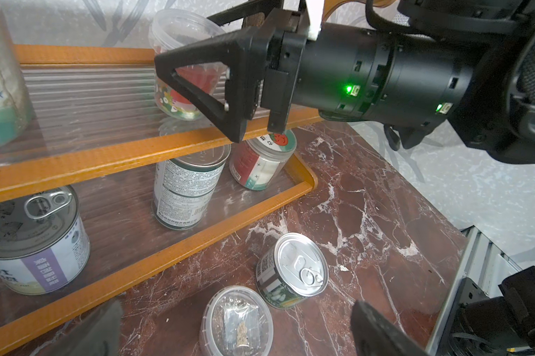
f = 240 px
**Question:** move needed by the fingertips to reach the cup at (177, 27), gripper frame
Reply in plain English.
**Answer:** In the end effector's own frame, reaching the cup at (177, 27) takes a move of 4.6 cm left, 10.6 cm up and 16.6 cm forward.

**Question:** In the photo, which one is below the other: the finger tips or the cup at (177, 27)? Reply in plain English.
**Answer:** The finger tips appear below the cup at (177, 27) in the photo.

